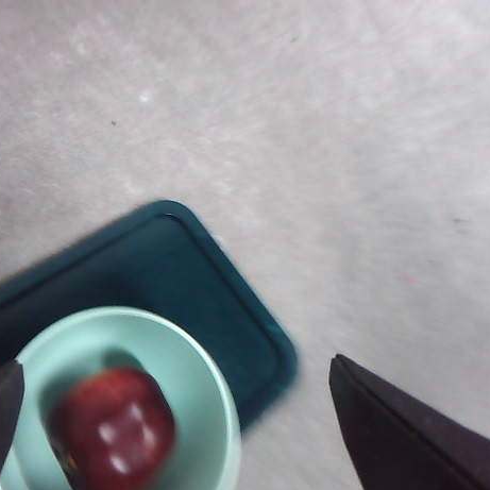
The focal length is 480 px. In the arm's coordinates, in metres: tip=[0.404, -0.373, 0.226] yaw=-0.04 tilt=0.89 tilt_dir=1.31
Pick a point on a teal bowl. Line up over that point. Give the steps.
Teal bowl: pixel (91, 340)
Where the gripper would land: (110, 444)
Error right in the picture ≈ -0.013 m
Error up in the picture ≈ 0.058 m
Picture right, in the arm's axes = (cos(yaw), sin(yaw)) = (cos(-0.04), sin(-0.04)) = (0.999, -0.040)
Picture up, in the arm's axes = (-sin(yaw), cos(yaw)) = (0.040, 0.999)
Move = error right * picture right + error up * picture up = -0.013 * (0.999, -0.040) + 0.058 * (0.040, 0.999) = (-0.011, 0.058) m
Target = tip + move = (0.404, -0.373) + (-0.011, 0.058) = (0.393, -0.315) m
Length of the move = sqrt((-0.011)^2 + 0.058^2) = 0.059 m
Lined up already (within 0.02 m)? 0.059 >= 0.02, so no
